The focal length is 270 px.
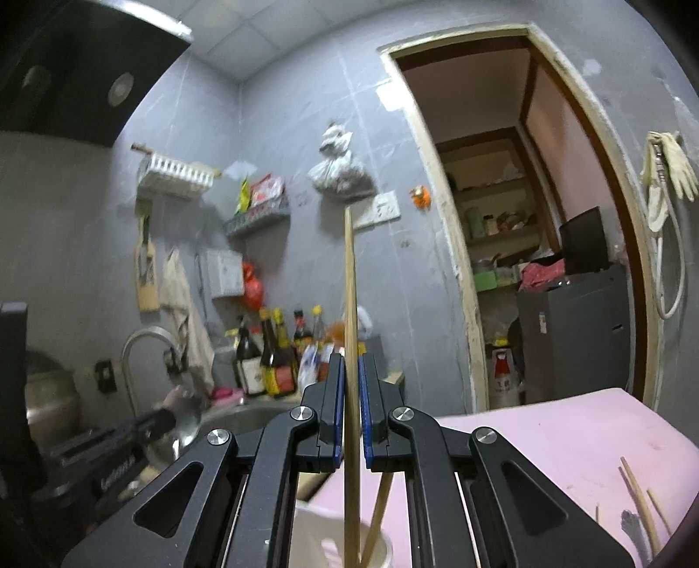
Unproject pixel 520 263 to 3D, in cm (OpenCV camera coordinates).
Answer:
(125.2, -20.7, 164.1)

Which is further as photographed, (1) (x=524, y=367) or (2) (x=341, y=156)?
(1) (x=524, y=367)

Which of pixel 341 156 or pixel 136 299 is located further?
pixel 341 156

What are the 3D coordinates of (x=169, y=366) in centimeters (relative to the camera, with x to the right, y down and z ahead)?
(-50.7, 21.4, 62.5)

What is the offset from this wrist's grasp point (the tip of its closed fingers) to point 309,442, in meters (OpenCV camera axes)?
(-0.012, 0.009, -0.057)

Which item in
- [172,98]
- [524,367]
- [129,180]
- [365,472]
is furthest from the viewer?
[524,367]

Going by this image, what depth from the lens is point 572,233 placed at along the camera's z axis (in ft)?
3.487

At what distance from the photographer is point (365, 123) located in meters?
0.807

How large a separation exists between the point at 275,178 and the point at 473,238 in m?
1.512

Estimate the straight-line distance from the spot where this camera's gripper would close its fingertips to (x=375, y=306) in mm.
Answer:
688

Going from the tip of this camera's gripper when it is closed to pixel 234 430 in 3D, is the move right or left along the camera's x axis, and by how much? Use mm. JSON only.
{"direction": "left", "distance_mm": 321}

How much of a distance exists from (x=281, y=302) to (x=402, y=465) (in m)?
0.925

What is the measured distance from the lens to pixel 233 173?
1.009 meters

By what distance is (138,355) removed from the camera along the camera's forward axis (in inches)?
21.52

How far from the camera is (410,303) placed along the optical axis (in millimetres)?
770

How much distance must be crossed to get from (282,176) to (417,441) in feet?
3.428

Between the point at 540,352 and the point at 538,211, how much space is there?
116.4 cm

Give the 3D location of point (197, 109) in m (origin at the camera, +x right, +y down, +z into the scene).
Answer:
(-0.643, -0.786, 0.820)

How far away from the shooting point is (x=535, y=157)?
144.4 cm

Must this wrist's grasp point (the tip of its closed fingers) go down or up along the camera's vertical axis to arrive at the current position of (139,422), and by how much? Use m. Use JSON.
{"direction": "down", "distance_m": 0.053}

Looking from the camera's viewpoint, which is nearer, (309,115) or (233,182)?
(309,115)

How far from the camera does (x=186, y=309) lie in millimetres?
667

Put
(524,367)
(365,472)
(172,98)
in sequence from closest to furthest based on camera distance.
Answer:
(365,472) → (172,98) → (524,367)

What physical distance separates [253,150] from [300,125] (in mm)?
253

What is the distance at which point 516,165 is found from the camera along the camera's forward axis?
1.638 meters

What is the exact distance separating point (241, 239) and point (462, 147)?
6.010 feet

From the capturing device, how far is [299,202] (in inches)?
36.12
